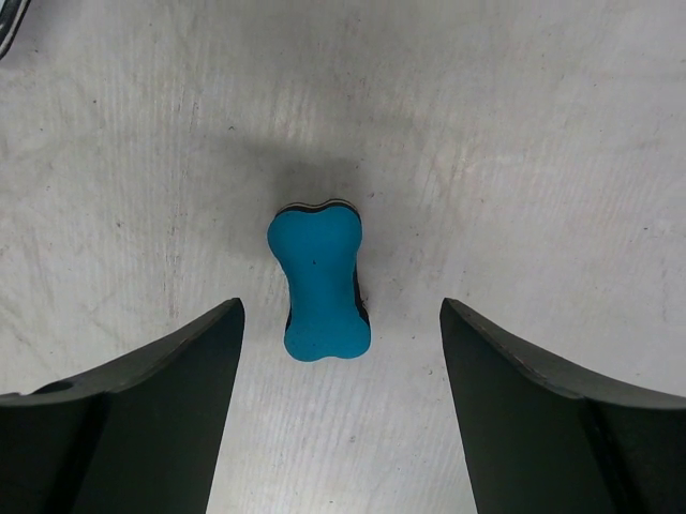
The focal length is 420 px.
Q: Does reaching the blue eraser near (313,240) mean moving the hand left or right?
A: Left
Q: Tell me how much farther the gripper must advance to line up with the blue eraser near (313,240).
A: 4 cm
